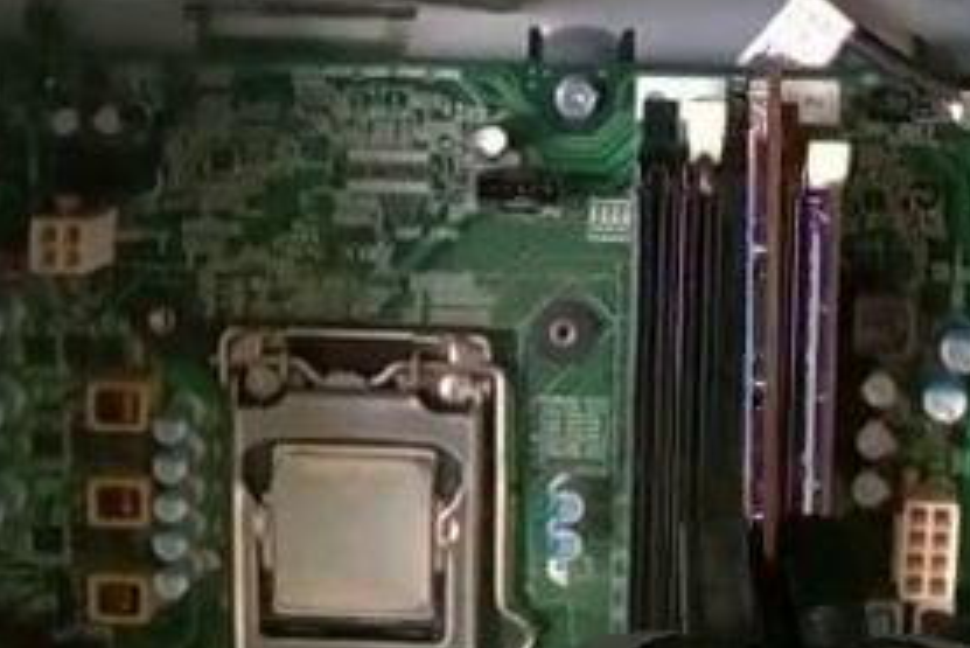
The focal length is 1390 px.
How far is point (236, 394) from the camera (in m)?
0.25
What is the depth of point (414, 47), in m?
0.26
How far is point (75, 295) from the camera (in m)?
0.26
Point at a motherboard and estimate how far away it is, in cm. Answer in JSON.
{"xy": [145, 401], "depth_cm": 25.1}
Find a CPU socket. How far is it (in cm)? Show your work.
Position in the image: (369, 429)
Opposite edges: (236, 504), (506, 504)
Size in pixels = 506 − 236 = 270 px
Actual size ≈ 5.0 cm
Distance = focal length × actual size ÷ size in pixels = 1390 × 5.0 ÷ 270 = 25.7 cm
